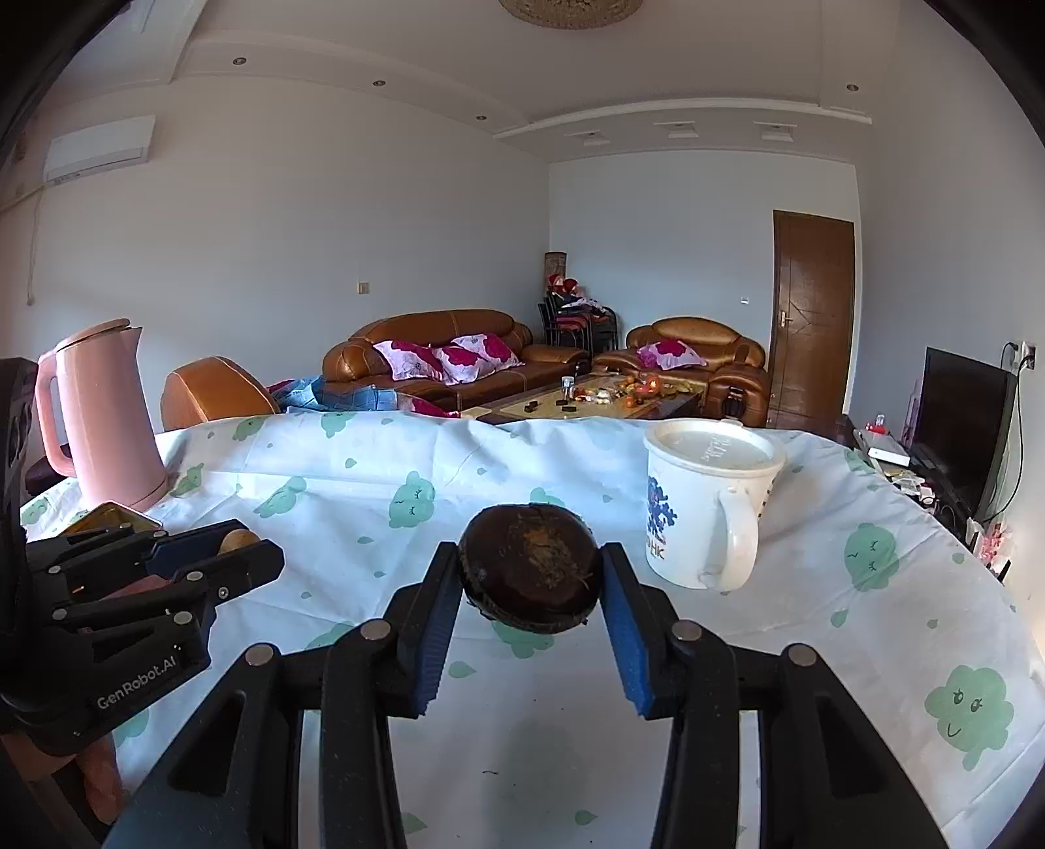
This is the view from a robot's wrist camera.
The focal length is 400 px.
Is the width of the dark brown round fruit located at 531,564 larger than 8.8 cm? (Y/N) N
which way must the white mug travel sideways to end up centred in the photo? left
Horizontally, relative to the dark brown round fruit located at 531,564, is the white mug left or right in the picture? right
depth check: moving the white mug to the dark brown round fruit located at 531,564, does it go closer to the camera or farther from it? closer
